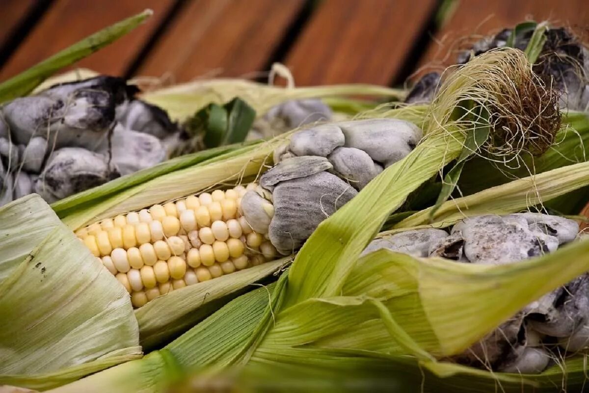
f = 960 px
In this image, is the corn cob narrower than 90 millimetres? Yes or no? yes
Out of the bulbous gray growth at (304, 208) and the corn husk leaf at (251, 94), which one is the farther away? corn husk leaf
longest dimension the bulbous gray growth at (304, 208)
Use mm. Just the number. 44
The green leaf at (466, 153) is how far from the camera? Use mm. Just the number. 454
